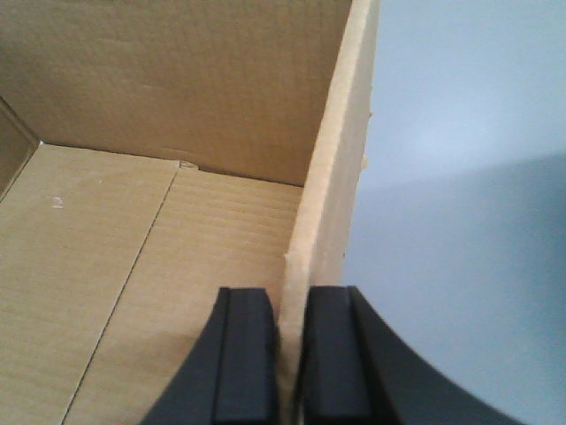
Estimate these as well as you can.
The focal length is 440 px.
the surface at (240, 372) to the surface at (230, 104) straight line: 232 millimeters
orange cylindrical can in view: no
point-to-point distance the surface at (159, 151)–the carton at pixel (133, 230): 68 millimeters
